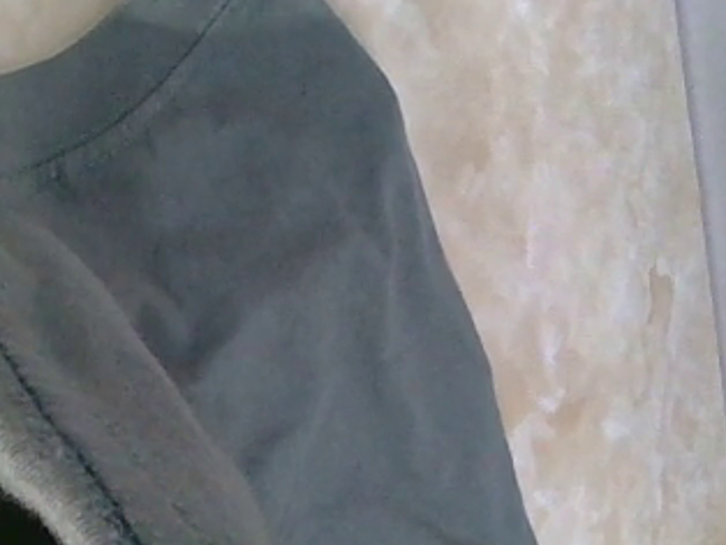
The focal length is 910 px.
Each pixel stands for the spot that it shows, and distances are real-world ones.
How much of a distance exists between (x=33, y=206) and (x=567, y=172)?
0.877 feet

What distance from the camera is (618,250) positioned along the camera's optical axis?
0.478m

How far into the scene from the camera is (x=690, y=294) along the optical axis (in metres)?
0.534

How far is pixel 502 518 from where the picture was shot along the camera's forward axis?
400mm

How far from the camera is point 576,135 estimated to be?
44.6cm

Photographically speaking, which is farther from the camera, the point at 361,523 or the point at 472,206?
the point at 472,206

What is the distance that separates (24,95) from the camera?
24.9cm

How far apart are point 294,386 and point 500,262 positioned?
13.2cm

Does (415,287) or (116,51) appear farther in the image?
(415,287)

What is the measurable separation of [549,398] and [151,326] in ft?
0.738

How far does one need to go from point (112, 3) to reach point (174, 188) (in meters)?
0.059

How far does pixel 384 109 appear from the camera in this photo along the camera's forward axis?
13.97 inches

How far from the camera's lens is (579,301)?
0.454 metres

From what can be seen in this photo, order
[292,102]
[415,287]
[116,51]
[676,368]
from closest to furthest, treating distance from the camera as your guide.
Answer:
[116,51]
[292,102]
[415,287]
[676,368]

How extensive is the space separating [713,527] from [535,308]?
244mm

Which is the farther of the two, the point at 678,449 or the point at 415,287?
the point at 678,449

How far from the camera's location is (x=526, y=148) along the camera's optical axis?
418mm

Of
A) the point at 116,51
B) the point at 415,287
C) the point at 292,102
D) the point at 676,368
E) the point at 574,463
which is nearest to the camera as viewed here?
the point at 116,51

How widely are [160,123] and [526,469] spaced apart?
243 millimetres

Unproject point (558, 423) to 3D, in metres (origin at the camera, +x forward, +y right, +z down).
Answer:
(0.446, 0.093, 0.074)

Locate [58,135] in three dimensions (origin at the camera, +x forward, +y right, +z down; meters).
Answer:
(0.261, -0.088, -0.040)

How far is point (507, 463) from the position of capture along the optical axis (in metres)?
0.403

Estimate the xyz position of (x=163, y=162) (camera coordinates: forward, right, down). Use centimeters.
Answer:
(28.9, -6.4, -3.5)
